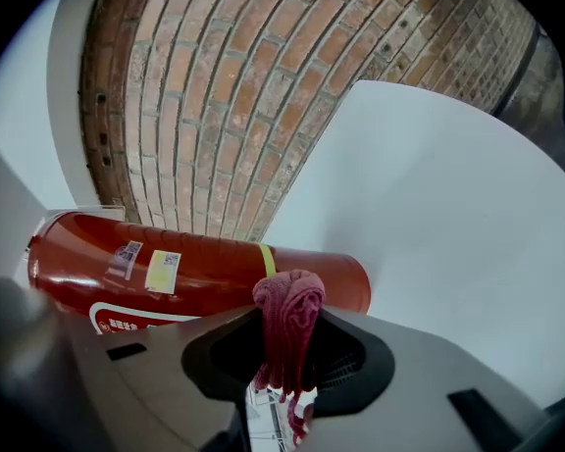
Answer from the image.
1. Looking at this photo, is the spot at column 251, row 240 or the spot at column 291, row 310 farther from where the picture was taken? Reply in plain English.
The spot at column 251, row 240, by depth.
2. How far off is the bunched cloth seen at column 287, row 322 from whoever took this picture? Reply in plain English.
That's 7.8 centimeters.
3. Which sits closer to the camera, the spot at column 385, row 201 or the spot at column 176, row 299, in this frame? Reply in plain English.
The spot at column 176, row 299 is the nearer one.
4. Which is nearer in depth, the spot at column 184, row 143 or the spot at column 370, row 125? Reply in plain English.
I'd say the spot at column 370, row 125.
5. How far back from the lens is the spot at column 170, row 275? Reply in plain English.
Estimated at 11.3 centimeters.
